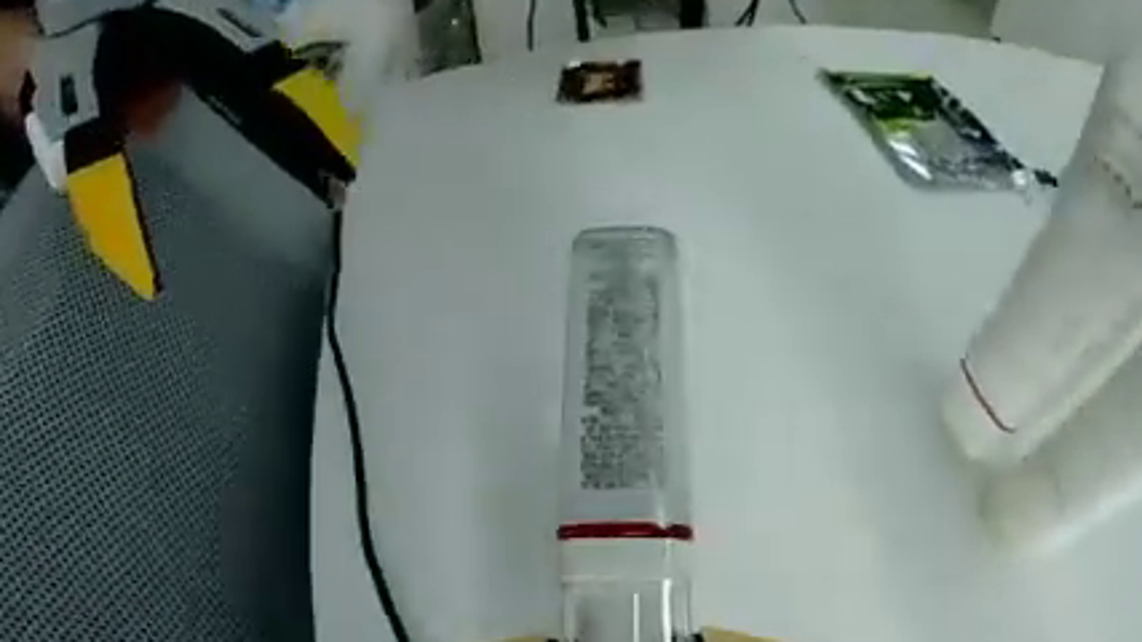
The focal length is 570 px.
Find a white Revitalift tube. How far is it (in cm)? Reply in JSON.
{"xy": [627, 528], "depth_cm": 11.0}
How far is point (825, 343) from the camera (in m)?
0.26
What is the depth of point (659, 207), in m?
0.31
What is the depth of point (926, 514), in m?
0.21
